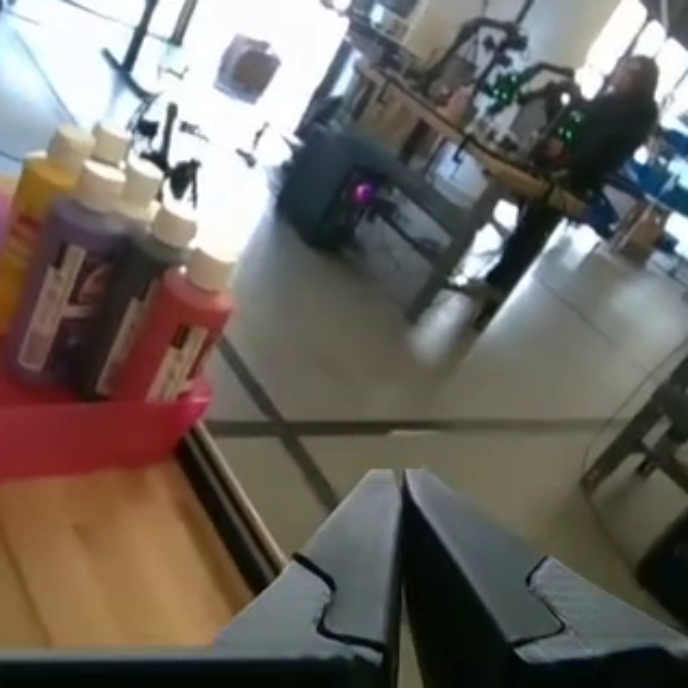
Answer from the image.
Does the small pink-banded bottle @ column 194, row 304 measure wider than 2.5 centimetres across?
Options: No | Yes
Yes
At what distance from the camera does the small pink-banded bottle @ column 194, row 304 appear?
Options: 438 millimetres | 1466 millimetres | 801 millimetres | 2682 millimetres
438 millimetres
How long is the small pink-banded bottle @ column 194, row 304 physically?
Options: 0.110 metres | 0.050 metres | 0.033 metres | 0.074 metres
0.110 metres
